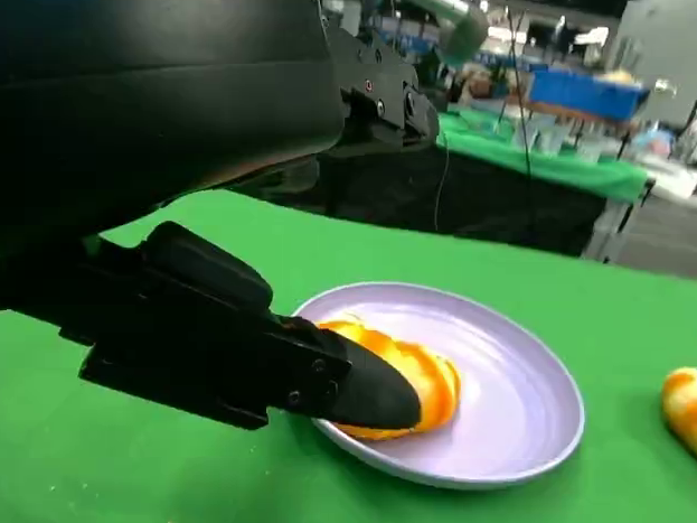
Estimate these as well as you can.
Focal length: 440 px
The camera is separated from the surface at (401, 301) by 365 mm.
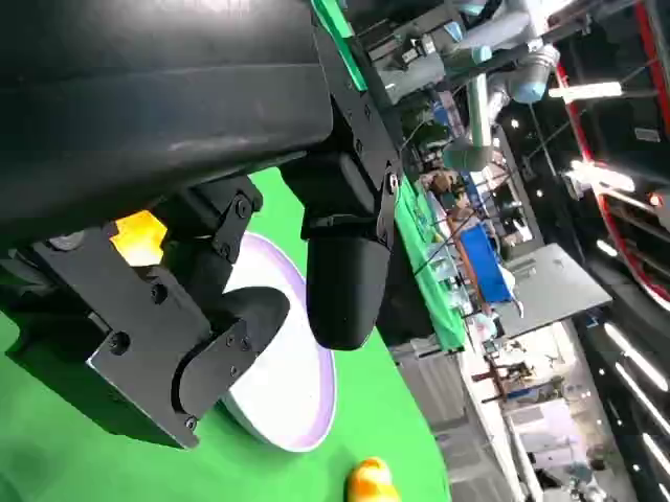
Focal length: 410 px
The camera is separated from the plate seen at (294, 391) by 381 mm.
